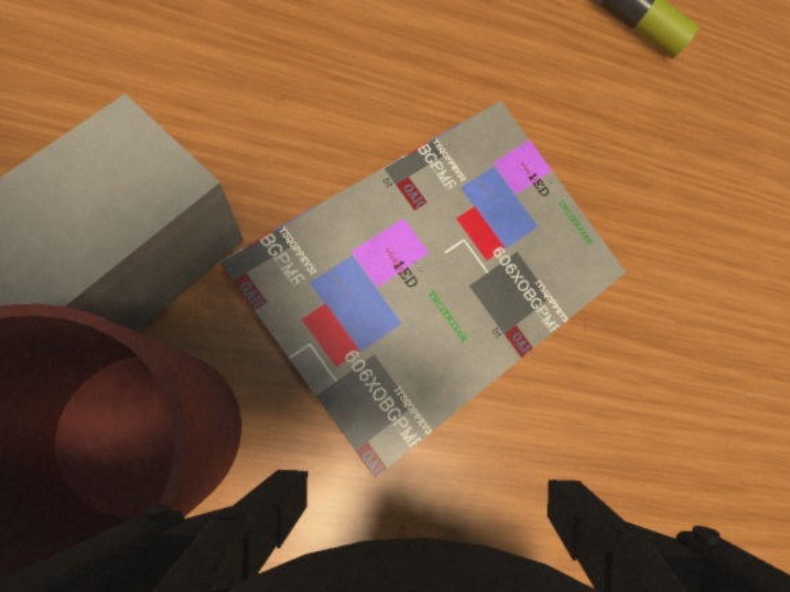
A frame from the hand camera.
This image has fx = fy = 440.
Operator: fingertips—the book seen at 425,281 distance?
Robot: The gap is 116 millimeters.
Operator: The battery seen at 654,22, relative to the gripper: left side or right side?
Robot: Should be right.
Operator: Does aligning the hand with the mug seen at 90,431 involve moving right? (Y/N)
Robot: N
